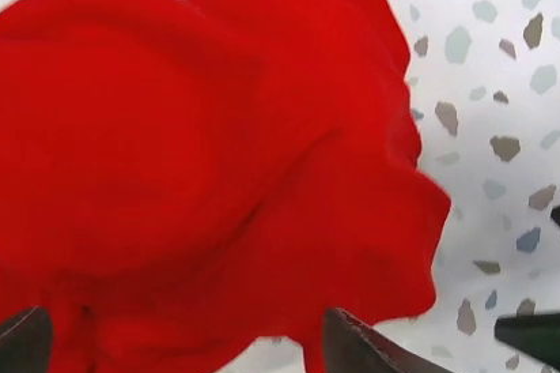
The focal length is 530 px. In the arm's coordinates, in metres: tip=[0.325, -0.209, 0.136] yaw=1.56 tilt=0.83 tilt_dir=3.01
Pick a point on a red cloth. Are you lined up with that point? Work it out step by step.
Red cloth: at (182, 173)
Where the gripper would land if lowered straight down: (160, 273)
Offset right in the image ~ 0.004 m
Offset up in the image ~ 0.045 m
Image right, in the arm's axes = (cos(yaw), sin(yaw)) = (cos(1.56), sin(1.56)) = (0.011, 1.000)
Image up, in the arm's axes = (-sin(yaw), cos(yaw)) = (-1.000, 0.011)
Move = offset right * image right + offset up * image up = 0.004 * (0.011, 1.000) + 0.045 * (-1.000, 0.011) = (-0.045, 0.004) m
Goal = tip + move = (0.325, -0.209) + (-0.045, 0.004) = (0.280, -0.205) m
Length of the move = sqrt((-0.045)**2 + 0.004**2) = 0.045 m
Lined up (within 0.02 m)? 0.045 >= 0.02, so no
